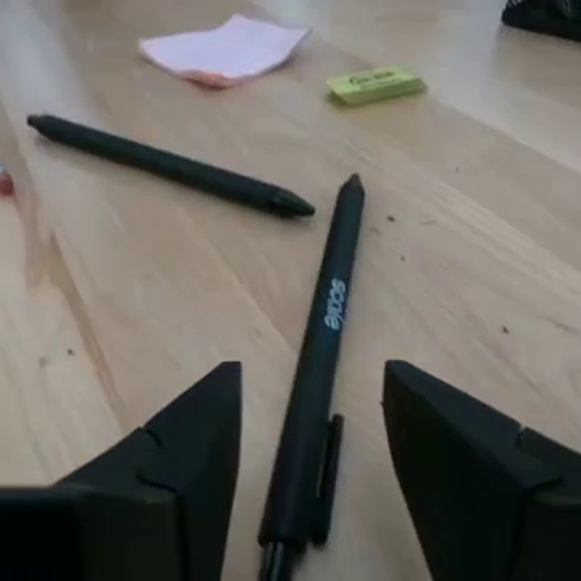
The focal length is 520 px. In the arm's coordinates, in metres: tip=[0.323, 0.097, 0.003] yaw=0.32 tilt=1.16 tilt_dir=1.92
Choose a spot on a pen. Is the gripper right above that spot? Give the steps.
Pen: at (310, 405)
Going straight down, the gripper lands at: (311, 421)
Gap right in the picture ≈ 0.000 m
Gap up in the picture ≈ 0.004 m
Picture right, in the arm's axes = (cos(yaw), sin(yaw)) = (cos(0.32), sin(0.32)) = (0.949, 0.315)
Picture up, in the arm's axes = (-sin(yaw), cos(yaw)) = (-0.315, 0.949)
Move = gap right · picture right + gap up · picture up = 0.000 · (0.949, 0.315) + 0.004 · (-0.315, 0.949) = (-0.001, 0.004) m
Goal = tip + move = (0.323, 0.097) + (-0.001, 0.004) = (0.322, 0.101) m
Length of the move = √((-0.001)² + 0.004²) = 0.004 m
Lined up (within 0.02 m)? 0.004 < 0.02, so yes
